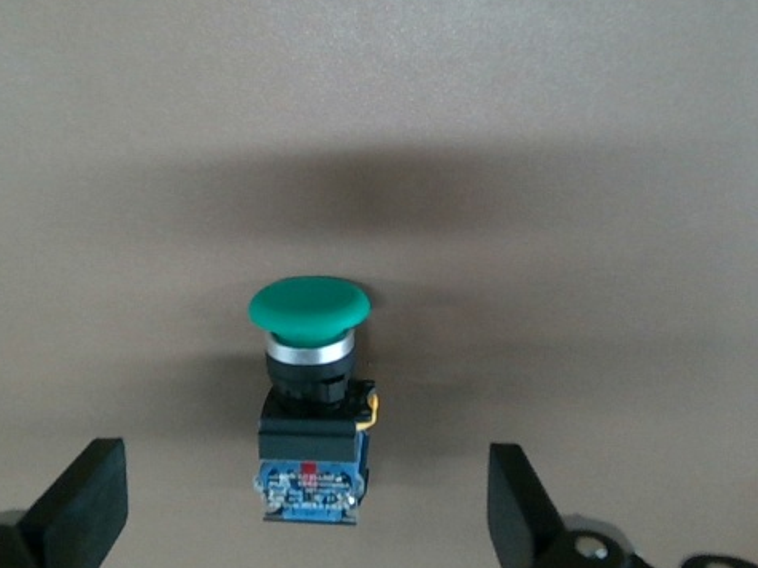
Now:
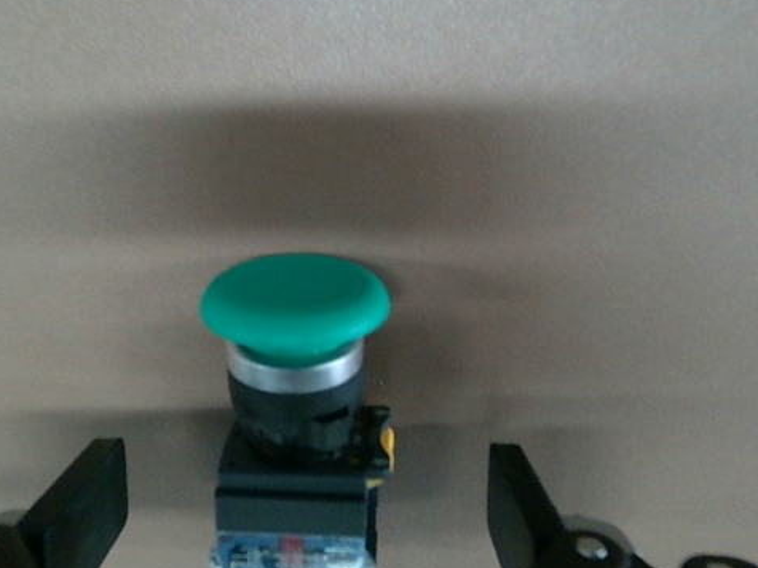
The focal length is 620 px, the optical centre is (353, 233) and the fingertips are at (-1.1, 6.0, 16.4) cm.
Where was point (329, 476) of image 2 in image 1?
[332, 421]
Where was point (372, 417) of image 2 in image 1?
[362, 387]
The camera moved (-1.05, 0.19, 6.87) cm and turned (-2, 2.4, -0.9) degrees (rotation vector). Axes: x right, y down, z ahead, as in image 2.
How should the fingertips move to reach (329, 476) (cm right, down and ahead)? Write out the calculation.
In image 1: (332, 421)
Lens distortion: small
With the camera's turn undone = (332, 421) rotated by (2, -2.4, 0.9) degrees = (304, 397)
Disparity in y = 397 - 476 = -79 px
Pixels from centre = 397 - 233 = 164 px
Depth = (focal length × move down - pixels from centre × move ahead) / disparity = (620 × 0.19 - 164 × 6.87) / (-79) = (117.8 - 1126.68) / (-79) = -1008.88 / (-79) = 12.8 cm
Right of the camera = (x - centre x) × depth / focal length = (329 - 353) × 12.8 / 620 = -0.5 cm
Down from the camera = (y - centre y) × depth / focal length = (476 - 233) × 12.8 / 620 = 5.0 cm
From the fingertips = (right, down, depth) - fingertips = (-0.5, 5.0, 12.8) - (-1.1, 6.0, 16.4) = (0.6, -1.0, -3.6) cm
If I closed now, would that point be between the fingertips? maybe
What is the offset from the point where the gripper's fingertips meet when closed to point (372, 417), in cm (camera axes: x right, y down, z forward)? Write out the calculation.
In image 1: (362, 387)
Lens distortion: small
With the camera's turn undone = (362, 387) rotated by (2, -2.4, 0.9) degrees = (334, 364)
Disparity in y = 364 - 417 = -53 px
Pixels from centre = 364 - 233 = 131 px
Depth = (focal length × move down - pixels from centre × move ahead) / disparity = (620 × 0.19 - 131 × 6.87) / (-53) = (117.8 - 899.97) / (-53) = -782.17 / (-53) = 14.8 cm
Right of the camera = (x - centre x) × depth / focal length = (372 - 353) × 14.8 / 620 = 0.5 cm
Down from the camera = (y - centre y) × depth / focal length = (417 - 233) × 14.8 / 620 = 4.4 cm
From the fingertips = (right, down, depth) - fingertips = (0.5, 4.4, 14.8) - (-1.1, 6.0, 16.4) = (1.6, -1.6, -1.6) cm
If I closed now, would that point be between the fingertips? maybe
